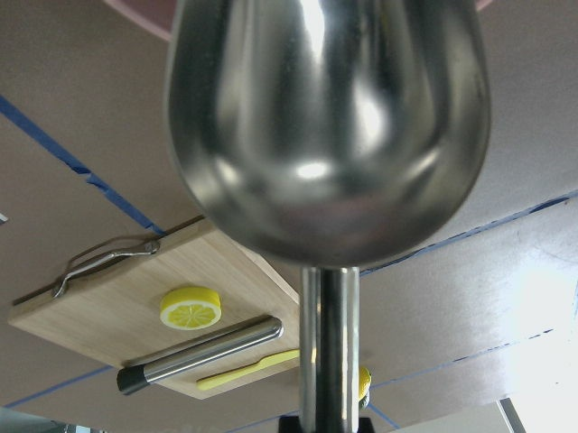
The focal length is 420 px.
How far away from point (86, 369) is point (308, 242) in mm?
541

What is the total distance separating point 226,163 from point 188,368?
1.438ft

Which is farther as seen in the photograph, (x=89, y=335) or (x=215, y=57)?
(x=89, y=335)

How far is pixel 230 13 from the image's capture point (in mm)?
93

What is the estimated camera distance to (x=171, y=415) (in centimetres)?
72.2

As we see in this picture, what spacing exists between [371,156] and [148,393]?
64.6 centimetres

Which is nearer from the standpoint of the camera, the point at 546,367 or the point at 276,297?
the point at 276,297

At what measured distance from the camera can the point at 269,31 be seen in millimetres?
91

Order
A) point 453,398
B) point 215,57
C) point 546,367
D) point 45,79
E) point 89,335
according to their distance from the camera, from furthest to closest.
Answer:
1. point 453,398
2. point 546,367
3. point 89,335
4. point 45,79
5. point 215,57

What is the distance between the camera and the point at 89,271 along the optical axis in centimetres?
37.5

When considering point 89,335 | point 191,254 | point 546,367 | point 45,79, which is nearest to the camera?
point 45,79

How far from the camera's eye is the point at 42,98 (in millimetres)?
255

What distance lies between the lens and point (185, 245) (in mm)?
357

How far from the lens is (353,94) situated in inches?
3.73

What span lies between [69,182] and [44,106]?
0.07 m

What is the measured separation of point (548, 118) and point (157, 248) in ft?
1.12

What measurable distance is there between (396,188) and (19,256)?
36.4 centimetres

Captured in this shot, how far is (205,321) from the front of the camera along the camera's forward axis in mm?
427

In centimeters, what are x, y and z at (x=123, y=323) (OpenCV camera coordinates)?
(-17.3, 11.3, 43.4)

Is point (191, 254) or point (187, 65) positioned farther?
point (191, 254)

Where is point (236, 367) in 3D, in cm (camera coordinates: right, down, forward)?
(-7.3, 20.6, 56.4)

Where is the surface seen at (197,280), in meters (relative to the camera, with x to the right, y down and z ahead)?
(-0.088, 0.062, 0.398)

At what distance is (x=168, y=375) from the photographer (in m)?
0.49
